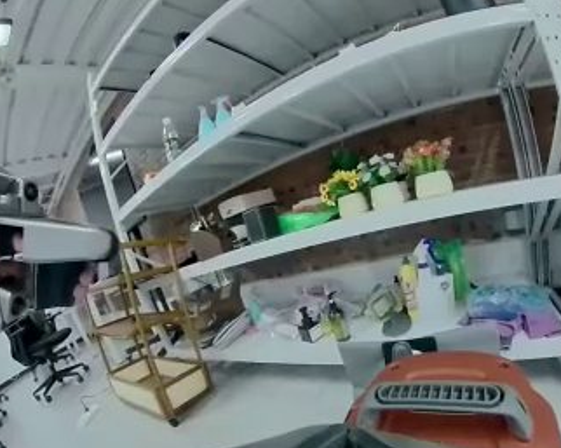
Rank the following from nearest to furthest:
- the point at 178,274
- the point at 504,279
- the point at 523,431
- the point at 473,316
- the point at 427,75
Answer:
1. the point at 523,431
2. the point at 473,316
3. the point at 427,75
4. the point at 504,279
5. the point at 178,274

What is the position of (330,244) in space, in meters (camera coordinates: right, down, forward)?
(0.281, 0.115, 1.526)

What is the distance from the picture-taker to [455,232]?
1106 mm

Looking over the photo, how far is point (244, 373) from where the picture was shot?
4.148 feet

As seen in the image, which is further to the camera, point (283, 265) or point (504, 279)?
point (283, 265)

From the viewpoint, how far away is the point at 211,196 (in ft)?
6.251

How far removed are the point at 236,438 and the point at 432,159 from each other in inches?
46.83

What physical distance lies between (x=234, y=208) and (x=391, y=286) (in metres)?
0.899

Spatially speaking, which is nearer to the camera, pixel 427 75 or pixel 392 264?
pixel 427 75

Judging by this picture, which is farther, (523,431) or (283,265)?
(283,265)

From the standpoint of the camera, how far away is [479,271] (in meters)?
1.012

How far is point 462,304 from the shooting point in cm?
81.2

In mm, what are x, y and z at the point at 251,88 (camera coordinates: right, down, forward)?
(-178, -755, 1517)

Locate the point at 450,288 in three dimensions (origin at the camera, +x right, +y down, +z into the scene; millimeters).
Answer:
(594, 205, 790)

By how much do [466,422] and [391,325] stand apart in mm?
731

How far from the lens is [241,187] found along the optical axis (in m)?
1.816

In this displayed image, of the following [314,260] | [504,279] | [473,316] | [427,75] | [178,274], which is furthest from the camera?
[314,260]

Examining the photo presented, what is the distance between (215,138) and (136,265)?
102.1cm

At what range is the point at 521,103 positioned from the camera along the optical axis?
819 mm

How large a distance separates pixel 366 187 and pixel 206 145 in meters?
0.602

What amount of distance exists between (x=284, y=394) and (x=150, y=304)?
3.697 feet

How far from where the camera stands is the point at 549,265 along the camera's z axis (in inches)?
30.50

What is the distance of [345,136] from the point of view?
4.258 feet
